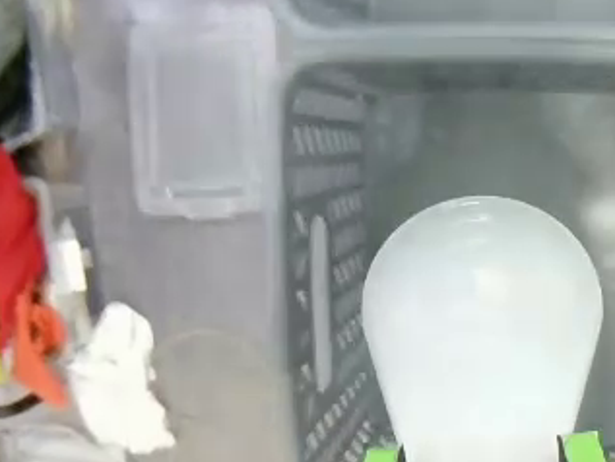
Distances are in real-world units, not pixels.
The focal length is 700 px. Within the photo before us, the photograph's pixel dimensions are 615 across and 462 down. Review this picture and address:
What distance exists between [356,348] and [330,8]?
0.182 m

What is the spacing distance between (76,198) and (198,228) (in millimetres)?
290

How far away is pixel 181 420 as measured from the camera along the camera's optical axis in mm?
1501

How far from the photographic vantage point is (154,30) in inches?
54.48

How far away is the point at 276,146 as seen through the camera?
0.279 metres

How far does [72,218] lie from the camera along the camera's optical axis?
56.76 inches

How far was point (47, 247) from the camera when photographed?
4.492 ft

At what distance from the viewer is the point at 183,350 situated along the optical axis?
146.8cm

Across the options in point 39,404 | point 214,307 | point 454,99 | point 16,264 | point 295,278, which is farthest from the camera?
point 39,404

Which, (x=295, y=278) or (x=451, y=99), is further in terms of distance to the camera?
(x=451, y=99)

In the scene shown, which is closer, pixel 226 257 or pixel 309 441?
pixel 309 441

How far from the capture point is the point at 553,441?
14.2 centimetres

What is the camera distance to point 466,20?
36.1 centimetres

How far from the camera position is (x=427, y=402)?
0.159 m

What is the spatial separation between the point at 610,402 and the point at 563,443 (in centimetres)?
27.5

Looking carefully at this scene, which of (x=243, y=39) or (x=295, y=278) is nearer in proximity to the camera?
(x=295, y=278)

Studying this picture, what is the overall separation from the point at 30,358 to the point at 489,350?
134.1 centimetres

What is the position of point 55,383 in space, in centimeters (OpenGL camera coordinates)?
(-53.7, -30.6, -139.8)

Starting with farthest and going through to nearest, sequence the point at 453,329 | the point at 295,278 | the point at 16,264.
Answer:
the point at 16,264 > the point at 295,278 > the point at 453,329

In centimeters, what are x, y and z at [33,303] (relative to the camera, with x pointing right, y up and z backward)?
(-55.2, -13.5, -134.0)

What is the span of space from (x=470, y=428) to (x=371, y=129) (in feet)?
0.856

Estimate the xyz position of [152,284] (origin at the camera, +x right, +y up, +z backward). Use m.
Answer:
(-0.330, -0.108, -1.467)

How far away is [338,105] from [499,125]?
3.64 inches
